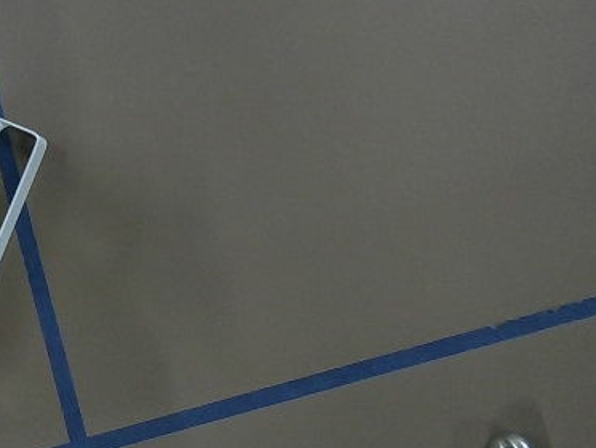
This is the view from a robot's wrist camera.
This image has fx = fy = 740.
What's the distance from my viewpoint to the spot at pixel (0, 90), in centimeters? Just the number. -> 42.0
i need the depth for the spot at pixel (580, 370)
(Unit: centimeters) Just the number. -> 40.9
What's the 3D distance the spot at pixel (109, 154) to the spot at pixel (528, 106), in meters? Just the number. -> 0.233
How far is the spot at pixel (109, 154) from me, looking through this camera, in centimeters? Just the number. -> 41.7
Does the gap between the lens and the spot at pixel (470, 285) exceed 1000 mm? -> Nope.
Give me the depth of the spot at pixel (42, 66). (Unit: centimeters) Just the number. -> 42.1
